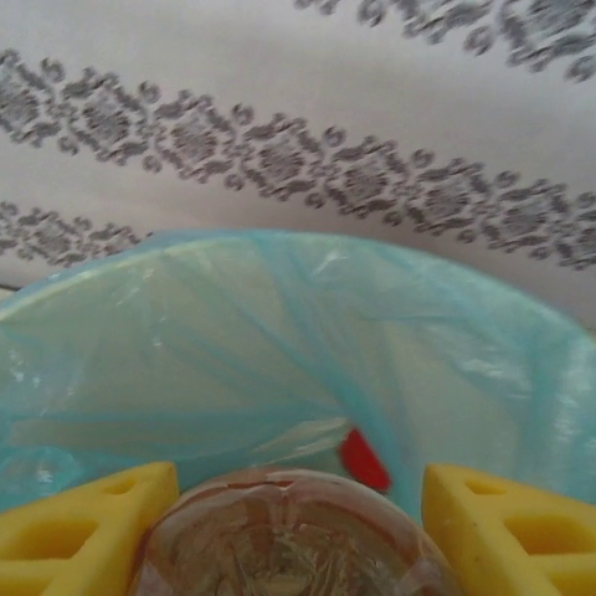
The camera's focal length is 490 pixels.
Against the brown-tinted bottle, is the turquoise liner farther from or nearer to the camera? Choose farther or closer.
a: closer b: farther
b: farther
Direction in the image for moving the brown-tinted bottle to the turquoise liner? Choose up or down.
a: down b: up
b: up
